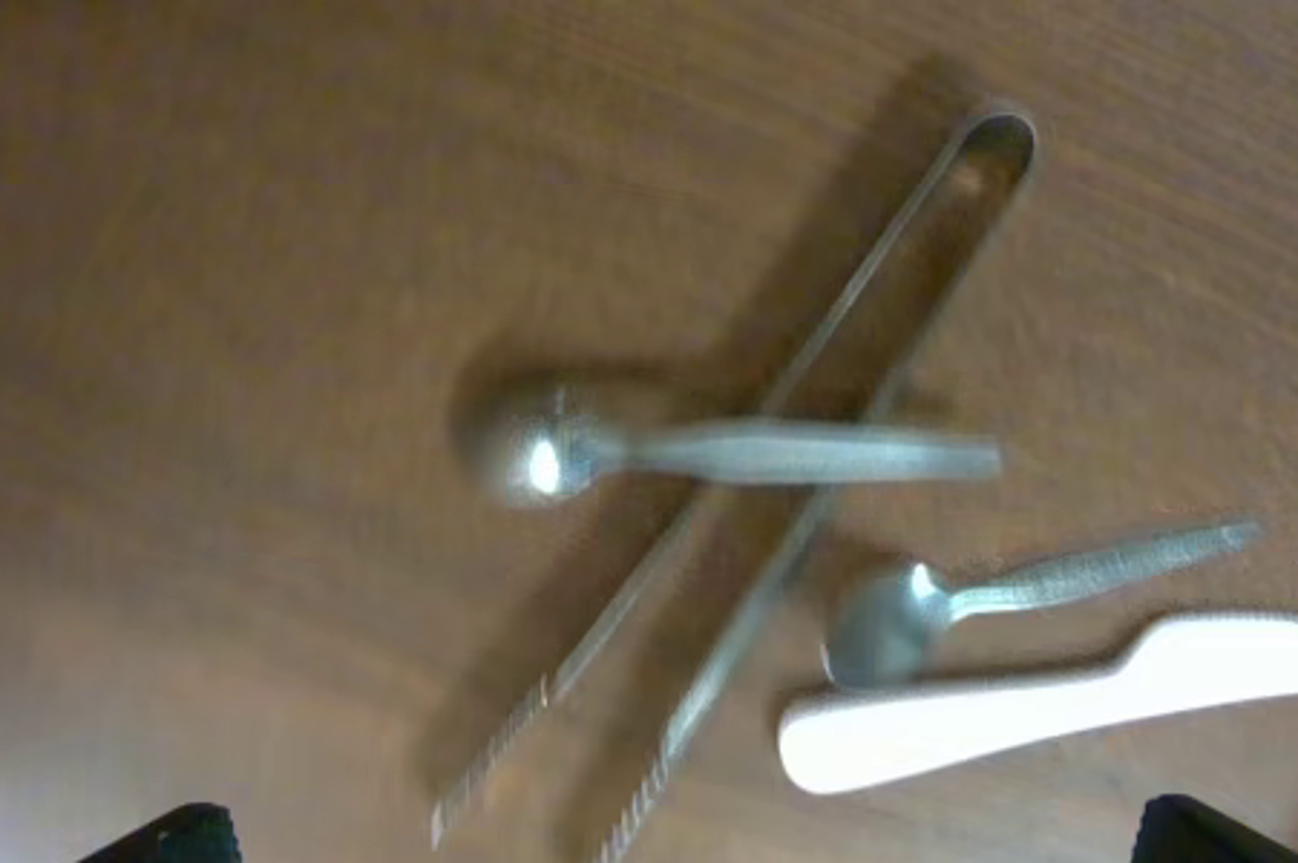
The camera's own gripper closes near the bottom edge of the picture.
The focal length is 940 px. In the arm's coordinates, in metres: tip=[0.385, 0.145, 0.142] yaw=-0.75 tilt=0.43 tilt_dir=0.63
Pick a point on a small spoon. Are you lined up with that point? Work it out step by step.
Small spoon: pixel (905, 605)
Spot straight below the gripper: (642, 628)
Gap right in the image ≈ 0.070 m
Gap up in the image ≈ 0.006 m
Image right, in the arm's axes = (cos(yaw), sin(yaw)) = (cos(-0.75), sin(-0.75)) = (0.732, -0.682)
Image up, in the arm's axes = (-sin(yaw), cos(yaw)) = (0.682, 0.732)
Move = gap right × image right + gap up × image up = 0.070 × (0.732, -0.682) + 0.006 × (0.682, 0.732) = (0.055, -0.043) m
New position = tip + move = (0.385, 0.145) + (0.055, -0.043) = (0.440, 0.102) m
Length of the move = √(0.055² + (-0.043)²) = 0.070 m
Lined up (within 0.02 m)? 0.070 ≥ 0.02, so no
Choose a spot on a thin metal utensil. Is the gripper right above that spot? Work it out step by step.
Thin metal utensil: pixel (1000, 133)
Spot straight below the gripper: (642, 628)
Gap right in the image ≈ 0.094 m
Gap up in the image ≈ 0.131 m
Image right, in the arm's axes = (cos(yaw), sin(yaw)) = (cos(-0.75), sin(-0.75)) = (0.732, -0.682)
Image up, in the arm's axes = (-sin(yaw), cos(yaw)) = (0.682, 0.732)
Move = gap right × image right + gap up × image up = 0.094 × (0.732, -0.682) + 0.131 × (0.682, 0.732) = (0.158, 0.032) m
New position = tip + move = (0.385, 0.145) + (0.158, 0.032) = (0.543, 0.177) m
Length of the move = √(0.158² + 0.032²) = 0.161 m
Lined up (within 0.02 m)? 0.161 ≥ 0.02, so no
